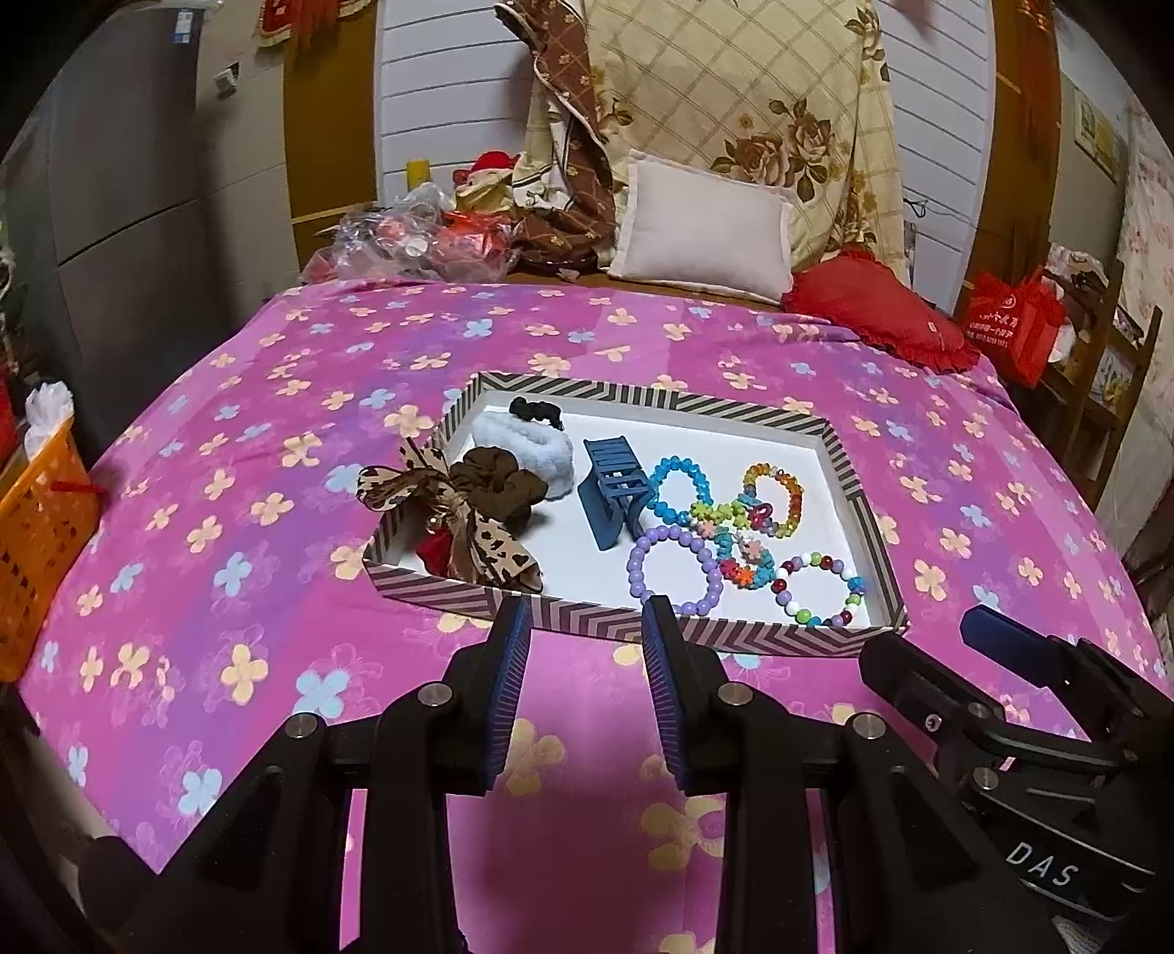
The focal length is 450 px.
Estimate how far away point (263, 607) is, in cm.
24.3
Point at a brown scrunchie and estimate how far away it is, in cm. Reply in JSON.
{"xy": [503, 492], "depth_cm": 27.1}
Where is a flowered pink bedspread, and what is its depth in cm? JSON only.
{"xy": [218, 607], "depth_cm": 23.5}
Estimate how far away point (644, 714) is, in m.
0.218
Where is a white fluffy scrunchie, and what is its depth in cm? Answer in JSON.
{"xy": [544, 452], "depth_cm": 29.7}
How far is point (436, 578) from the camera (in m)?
0.229
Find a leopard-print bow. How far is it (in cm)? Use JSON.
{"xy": [486, 558], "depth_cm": 23.3}
